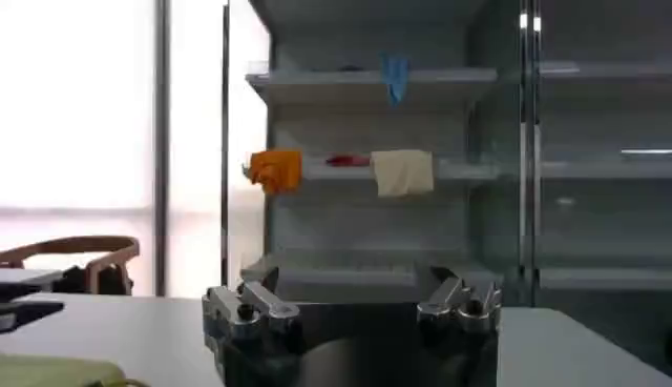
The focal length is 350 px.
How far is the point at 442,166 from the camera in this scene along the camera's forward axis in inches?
46.92

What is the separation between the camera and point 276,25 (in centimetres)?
158.1

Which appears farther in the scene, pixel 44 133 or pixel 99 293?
pixel 44 133

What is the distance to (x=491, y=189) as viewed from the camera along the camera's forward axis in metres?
1.265

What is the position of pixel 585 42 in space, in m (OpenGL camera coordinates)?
(0.973, 0.624, -1.366)

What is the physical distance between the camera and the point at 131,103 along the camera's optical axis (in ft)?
6.389

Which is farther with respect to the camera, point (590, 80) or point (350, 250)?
point (350, 250)

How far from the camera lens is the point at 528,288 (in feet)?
3.409

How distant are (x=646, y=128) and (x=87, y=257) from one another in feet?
9.009

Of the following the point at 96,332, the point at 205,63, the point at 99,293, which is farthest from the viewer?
the point at 205,63

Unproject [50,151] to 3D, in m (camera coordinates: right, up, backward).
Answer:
(-1.684, 0.281, -2.004)

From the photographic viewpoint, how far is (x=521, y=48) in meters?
1.034

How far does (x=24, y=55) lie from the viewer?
79.35 inches

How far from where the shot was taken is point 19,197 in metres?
2.028

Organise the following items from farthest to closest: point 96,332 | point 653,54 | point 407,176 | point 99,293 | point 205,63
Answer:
point 205,63, point 99,293, point 653,54, point 407,176, point 96,332

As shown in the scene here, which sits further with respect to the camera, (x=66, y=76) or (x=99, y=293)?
(x=66, y=76)

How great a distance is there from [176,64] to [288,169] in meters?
1.189

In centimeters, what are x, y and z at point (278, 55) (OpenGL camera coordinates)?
(-29.0, 68.2, -163.6)

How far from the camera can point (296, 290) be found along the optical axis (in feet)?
5.084

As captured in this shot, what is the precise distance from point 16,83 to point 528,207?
274.6cm

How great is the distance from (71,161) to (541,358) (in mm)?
2420

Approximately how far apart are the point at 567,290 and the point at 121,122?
2.294m

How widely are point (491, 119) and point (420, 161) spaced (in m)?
0.338
